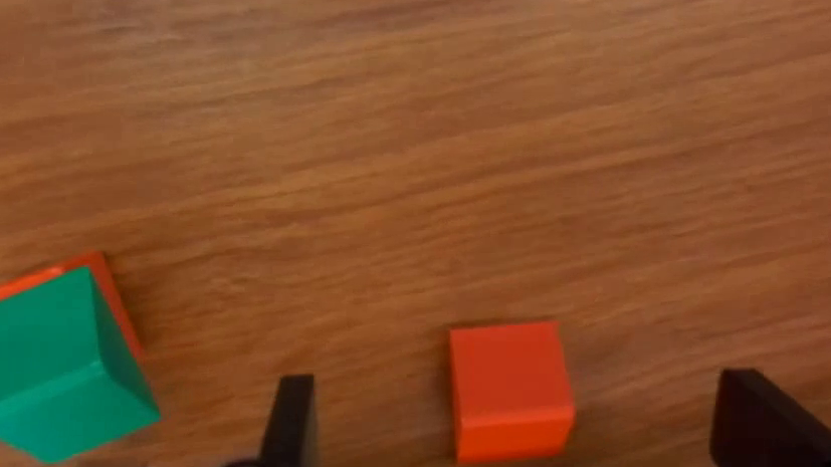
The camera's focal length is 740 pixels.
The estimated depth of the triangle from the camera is 0.192 m.
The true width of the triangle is 0.031 m.
